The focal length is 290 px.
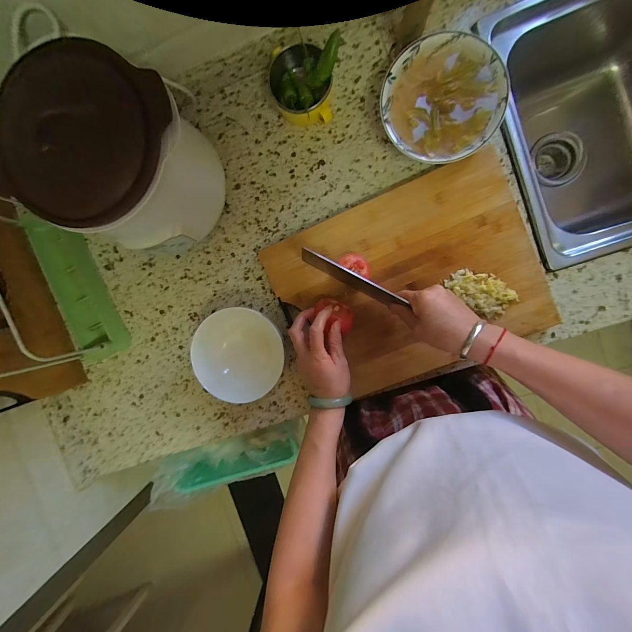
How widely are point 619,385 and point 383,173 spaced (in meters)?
0.405

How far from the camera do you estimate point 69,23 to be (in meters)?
0.344

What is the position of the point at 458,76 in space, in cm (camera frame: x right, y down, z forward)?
(20.5, -34.3, 42.0)

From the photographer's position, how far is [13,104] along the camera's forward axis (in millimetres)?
305

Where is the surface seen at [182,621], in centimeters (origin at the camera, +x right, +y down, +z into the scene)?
(-74.4, 171.0, 163.9)

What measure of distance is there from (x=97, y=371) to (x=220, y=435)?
269 millimetres

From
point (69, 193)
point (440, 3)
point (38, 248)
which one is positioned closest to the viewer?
point (69, 193)

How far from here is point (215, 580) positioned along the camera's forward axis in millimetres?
1757

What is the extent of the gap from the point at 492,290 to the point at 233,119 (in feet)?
1.665

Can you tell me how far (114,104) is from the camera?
309mm

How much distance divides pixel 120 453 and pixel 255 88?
0.706 metres

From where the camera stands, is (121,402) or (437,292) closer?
(437,292)

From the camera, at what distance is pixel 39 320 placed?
0.520 meters

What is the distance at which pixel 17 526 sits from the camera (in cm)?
45.0

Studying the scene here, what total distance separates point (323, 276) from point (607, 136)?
0.719 metres

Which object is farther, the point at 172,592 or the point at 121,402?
the point at 172,592

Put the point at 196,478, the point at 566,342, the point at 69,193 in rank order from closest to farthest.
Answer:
the point at 69,193 → the point at 196,478 → the point at 566,342

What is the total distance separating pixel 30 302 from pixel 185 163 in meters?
0.368

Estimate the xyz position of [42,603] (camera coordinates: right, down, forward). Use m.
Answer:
(-0.432, 0.454, 0.464)

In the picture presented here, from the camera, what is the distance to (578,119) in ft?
2.198

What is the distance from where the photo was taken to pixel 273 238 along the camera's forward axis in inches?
20.17

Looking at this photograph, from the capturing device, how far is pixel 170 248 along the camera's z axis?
43.6 centimetres

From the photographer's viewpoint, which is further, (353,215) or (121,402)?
(121,402)
